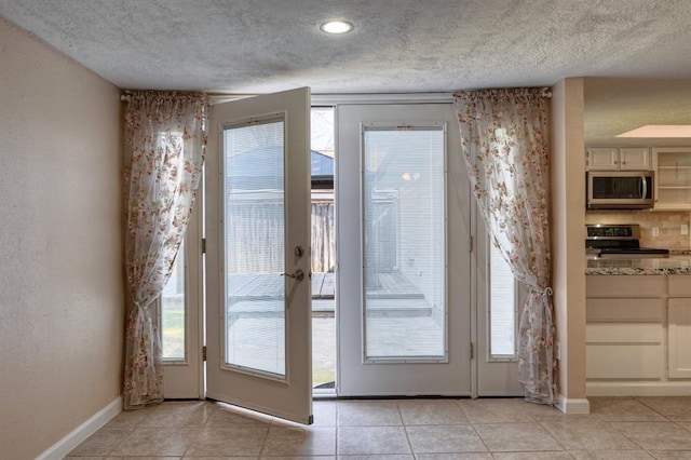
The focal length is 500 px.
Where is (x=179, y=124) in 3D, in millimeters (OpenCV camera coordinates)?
(-1124, -714, 3395)

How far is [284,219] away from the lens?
312cm

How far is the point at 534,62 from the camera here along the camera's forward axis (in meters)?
2.89

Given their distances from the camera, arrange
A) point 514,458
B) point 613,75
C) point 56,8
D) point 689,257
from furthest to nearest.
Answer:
1. point 689,257
2. point 613,75
3. point 514,458
4. point 56,8

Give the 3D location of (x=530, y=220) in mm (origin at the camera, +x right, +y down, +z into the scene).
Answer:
(1243, -62, 3357)

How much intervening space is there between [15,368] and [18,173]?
0.91 meters

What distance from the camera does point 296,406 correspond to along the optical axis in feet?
9.97

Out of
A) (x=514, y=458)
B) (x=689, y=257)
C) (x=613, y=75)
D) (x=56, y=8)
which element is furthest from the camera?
(x=689, y=257)

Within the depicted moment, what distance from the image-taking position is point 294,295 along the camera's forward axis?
308 centimetres

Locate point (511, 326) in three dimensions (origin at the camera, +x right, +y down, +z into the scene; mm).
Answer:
(1172, 684, 3539)

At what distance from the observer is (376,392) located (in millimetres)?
3541

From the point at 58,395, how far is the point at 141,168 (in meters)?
1.48

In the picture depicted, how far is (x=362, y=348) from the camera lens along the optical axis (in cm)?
353

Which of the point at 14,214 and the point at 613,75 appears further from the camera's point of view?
the point at 613,75

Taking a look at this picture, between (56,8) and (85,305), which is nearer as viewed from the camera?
(56,8)

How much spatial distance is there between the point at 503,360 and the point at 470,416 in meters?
0.53

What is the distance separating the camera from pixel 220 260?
343cm

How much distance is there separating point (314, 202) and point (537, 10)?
517 centimetres

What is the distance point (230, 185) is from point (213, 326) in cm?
98

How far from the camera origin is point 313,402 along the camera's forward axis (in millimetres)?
3504

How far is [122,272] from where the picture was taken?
3.40 m

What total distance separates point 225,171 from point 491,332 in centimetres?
217

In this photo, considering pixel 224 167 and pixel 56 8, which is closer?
pixel 56 8
